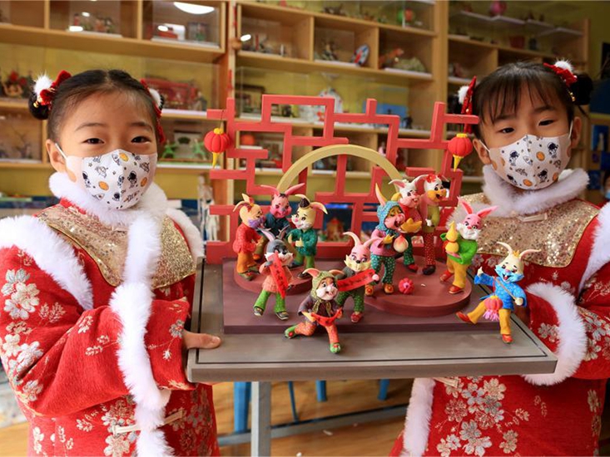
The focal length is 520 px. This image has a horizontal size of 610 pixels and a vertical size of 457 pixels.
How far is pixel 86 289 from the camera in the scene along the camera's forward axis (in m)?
0.92

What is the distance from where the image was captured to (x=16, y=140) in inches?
111

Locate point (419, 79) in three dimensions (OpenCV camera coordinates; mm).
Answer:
(790, -1034, 3614)

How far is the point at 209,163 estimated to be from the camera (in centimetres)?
306

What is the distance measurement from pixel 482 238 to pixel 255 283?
1.69ft

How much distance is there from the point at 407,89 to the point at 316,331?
314 cm

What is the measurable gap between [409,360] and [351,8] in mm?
3154

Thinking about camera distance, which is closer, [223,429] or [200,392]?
[200,392]

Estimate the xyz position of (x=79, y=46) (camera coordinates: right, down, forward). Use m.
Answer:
(-1.23, -0.99, 2.88)

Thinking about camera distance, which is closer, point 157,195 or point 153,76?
point 157,195

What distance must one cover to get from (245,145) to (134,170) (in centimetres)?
218

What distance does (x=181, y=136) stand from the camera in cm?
305

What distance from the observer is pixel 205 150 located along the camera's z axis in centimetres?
308

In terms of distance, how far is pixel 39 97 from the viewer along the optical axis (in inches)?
39.8

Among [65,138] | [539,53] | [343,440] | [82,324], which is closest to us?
[82,324]

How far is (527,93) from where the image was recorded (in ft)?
3.46

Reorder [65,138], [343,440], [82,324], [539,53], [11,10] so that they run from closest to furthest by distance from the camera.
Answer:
[82,324] < [65,138] < [343,440] < [11,10] < [539,53]

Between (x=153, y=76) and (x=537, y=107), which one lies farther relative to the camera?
(x=153, y=76)

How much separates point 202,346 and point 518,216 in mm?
730

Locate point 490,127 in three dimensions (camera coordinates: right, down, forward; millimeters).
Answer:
(389, -212, 1090)

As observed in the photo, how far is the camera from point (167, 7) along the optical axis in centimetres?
289

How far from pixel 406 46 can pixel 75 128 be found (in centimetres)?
310

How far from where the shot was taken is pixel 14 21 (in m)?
2.75
